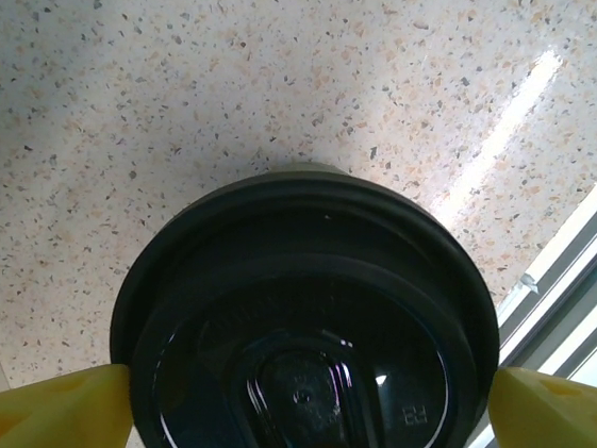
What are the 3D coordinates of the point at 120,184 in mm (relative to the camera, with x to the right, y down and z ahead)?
(-83, -18, 194)

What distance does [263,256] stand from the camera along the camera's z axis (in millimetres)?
76

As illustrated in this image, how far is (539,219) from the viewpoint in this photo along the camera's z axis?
0.193 metres

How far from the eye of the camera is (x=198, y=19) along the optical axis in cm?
17.2

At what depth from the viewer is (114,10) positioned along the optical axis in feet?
0.563

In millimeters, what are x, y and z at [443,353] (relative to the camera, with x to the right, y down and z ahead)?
(29, 26, 82)

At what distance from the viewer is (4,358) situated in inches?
8.87

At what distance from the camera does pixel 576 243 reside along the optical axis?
21.2cm

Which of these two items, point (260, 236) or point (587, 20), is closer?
point (260, 236)

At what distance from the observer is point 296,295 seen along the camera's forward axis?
0.079 meters

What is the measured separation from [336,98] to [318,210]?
109mm

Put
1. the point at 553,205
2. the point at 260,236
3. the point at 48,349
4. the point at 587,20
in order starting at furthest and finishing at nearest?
the point at 48,349 → the point at 553,205 → the point at 587,20 → the point at 260,236

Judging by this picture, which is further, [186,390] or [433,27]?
[433,27]

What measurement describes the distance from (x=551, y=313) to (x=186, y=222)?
0.717ft

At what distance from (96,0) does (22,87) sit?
0.050 metres

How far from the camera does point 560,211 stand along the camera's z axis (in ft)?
0.627

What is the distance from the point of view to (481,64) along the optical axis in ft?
0.569

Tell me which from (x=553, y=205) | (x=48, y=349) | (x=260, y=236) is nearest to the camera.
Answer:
(x=260, y=236)

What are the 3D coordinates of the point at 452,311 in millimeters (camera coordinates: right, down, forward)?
(31, 18, 83)

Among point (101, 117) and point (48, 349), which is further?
point (48, 349)

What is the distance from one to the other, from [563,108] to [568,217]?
0.051 m

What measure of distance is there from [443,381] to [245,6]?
0.157m

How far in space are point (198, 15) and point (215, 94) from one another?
3.1 centimetres
